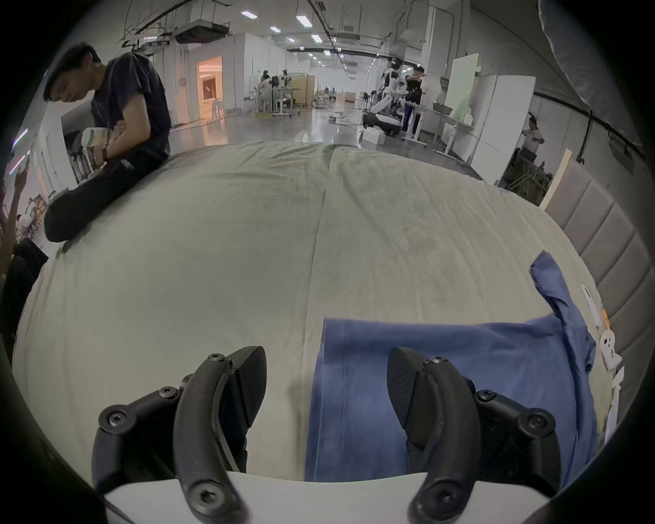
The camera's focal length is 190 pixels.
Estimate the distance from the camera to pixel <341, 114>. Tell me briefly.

Depth: 401.2 cm.

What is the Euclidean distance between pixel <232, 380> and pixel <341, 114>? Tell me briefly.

552.7 cm or so.

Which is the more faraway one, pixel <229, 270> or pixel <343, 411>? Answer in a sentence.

Pixel <229, 270> is further.

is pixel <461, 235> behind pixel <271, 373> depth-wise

yes

